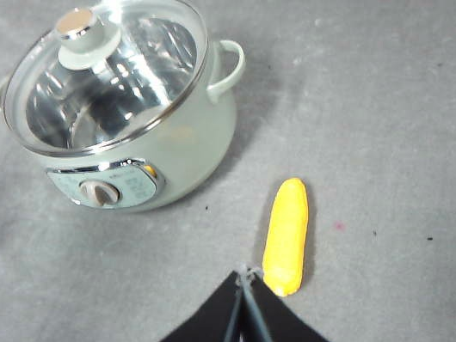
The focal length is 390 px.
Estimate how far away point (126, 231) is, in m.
0.479
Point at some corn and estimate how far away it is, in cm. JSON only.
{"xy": [287, 235], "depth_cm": 39.5}
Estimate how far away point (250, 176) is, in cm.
47.9
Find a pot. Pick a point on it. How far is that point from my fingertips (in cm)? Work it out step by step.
Where the fingertips would meet: pixel (246, 279), depth ≈ 13.4 cm
Pot: pixel (150, 155), depth ≈ 38.5 cm
Forward = object depth - fingertip depth = 38.5 - 13.4 = 25.1 cm
Right of the fingertips ≈ -9.6 cm
Down from the fingertips ≈ -7.6 cm
Total distance = sqrt(forward^2 + right^2 + down^2) = sqrt(25.1^2 + (-9.6)^2 + (-7.6)^2) = 27.9 cm
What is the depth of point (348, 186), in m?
0.444
